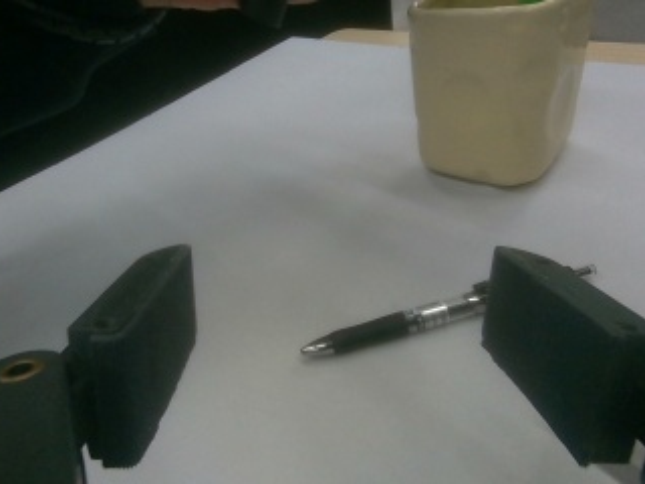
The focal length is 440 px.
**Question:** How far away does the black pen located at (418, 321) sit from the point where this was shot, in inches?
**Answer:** 8.6

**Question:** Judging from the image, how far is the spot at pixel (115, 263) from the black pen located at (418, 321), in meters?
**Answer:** 0.223

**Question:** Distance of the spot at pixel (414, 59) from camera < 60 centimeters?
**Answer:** Yes

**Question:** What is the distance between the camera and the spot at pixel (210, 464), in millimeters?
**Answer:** 190

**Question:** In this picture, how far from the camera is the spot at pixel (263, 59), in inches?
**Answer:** 22.7

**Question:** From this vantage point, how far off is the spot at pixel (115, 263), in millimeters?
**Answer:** 314

